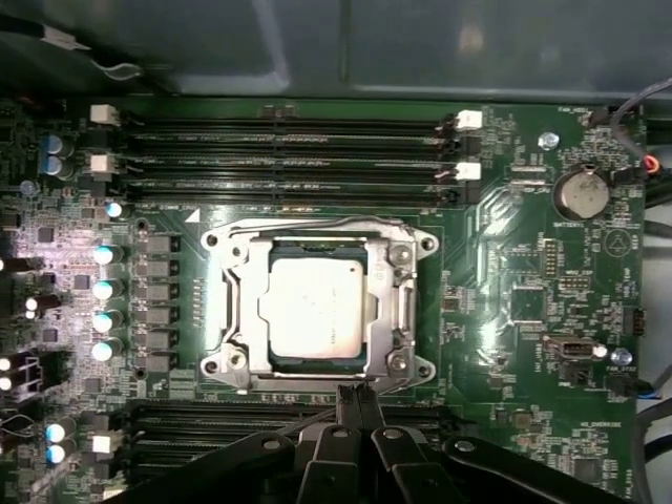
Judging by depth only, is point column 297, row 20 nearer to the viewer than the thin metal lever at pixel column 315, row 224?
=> yes
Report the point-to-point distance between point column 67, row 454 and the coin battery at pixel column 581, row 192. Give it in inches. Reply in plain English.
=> About 9.8in apart.
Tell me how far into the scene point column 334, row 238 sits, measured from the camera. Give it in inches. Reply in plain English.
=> 7.0in.
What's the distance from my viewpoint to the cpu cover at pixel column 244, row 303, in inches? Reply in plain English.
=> Its depth is about 7.0in.
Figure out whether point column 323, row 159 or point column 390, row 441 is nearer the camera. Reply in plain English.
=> Point column 390, row 441, it seems.
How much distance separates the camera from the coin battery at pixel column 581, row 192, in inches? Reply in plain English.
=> Maybe 6.9in.
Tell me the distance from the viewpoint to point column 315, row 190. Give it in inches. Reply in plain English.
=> Estimated at 7.1in.
